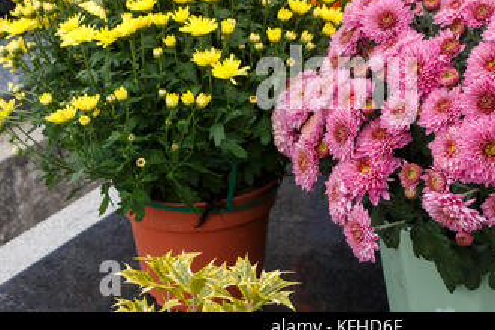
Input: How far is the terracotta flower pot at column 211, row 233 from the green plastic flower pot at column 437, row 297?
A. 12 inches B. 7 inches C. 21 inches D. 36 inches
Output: A
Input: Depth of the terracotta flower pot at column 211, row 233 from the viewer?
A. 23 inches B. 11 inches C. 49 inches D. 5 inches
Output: C
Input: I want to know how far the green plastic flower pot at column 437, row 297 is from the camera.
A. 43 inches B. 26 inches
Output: A
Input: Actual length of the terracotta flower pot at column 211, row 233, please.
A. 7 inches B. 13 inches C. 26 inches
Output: A
